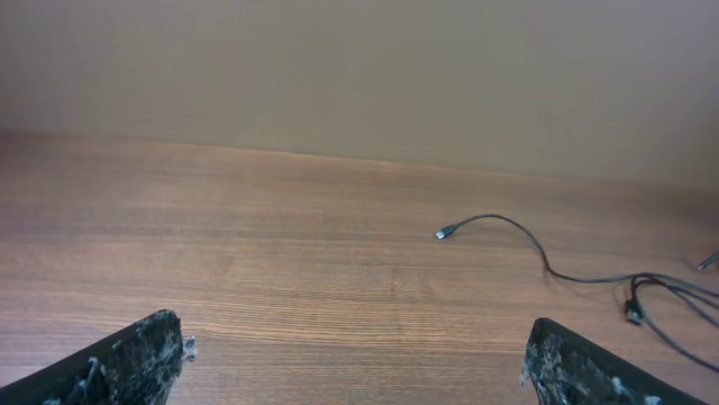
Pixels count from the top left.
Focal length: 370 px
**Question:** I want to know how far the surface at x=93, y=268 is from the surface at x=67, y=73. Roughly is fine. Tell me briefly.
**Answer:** I get 377 millimeters.

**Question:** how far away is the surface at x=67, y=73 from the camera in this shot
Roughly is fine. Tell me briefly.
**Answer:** It's 536 millimeters away.

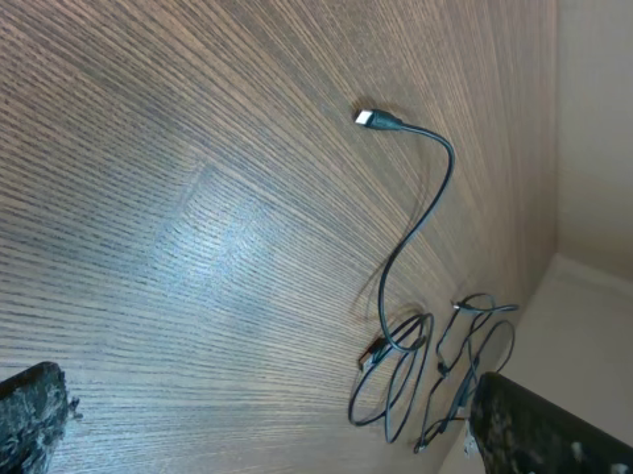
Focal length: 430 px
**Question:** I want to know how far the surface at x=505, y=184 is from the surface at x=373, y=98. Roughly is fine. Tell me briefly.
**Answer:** I get 292 millimeters.

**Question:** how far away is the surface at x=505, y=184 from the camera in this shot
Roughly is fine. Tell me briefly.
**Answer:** It's 462 millimeters away.

